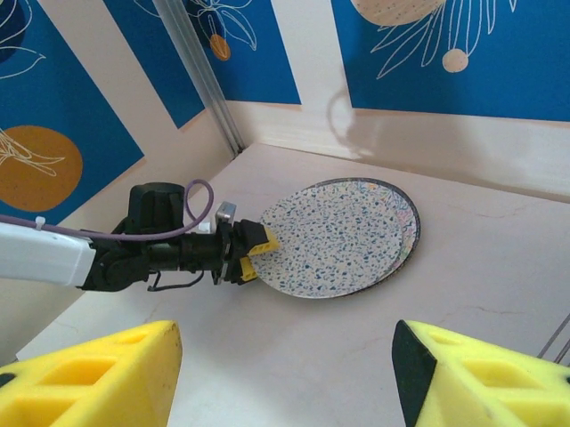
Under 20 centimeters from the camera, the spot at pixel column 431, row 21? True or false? False.
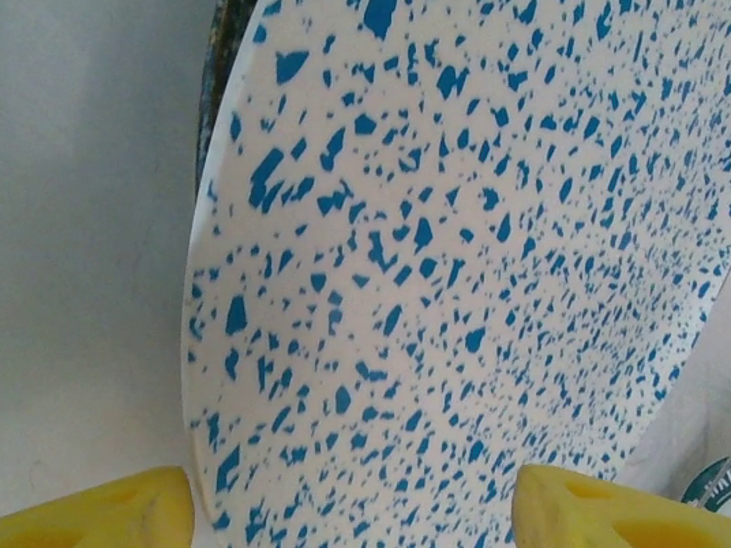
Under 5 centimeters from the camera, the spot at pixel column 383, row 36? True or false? False.
